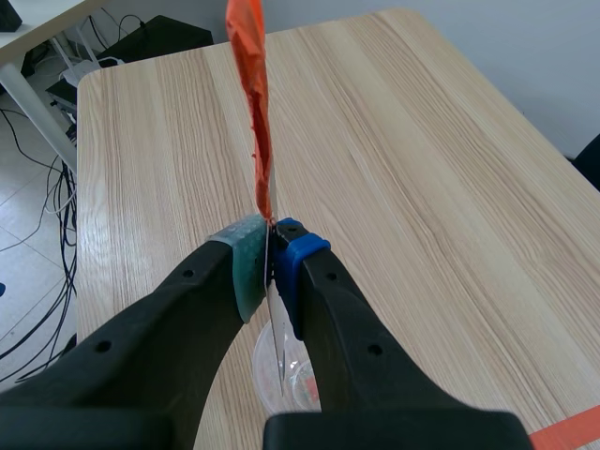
Estimate how far from the lens the spot at pixel (345, 96) is.
A) 54 cm
B) 26 cm
A) 54 cm
How do the spot at pixel (31, 144) and the spot at pixel (440, 50) compare, which is closer to the camera?
A) the spot at pixel (440, 50)
B) the spot at pixel (31, 144)
A) the spot at pixel (440, 50)
Would the spot at pixel (402, 183) be farther from the viewpoint than the spot at pixel (95, 315)?
A) Yes
B) No
A) Yes
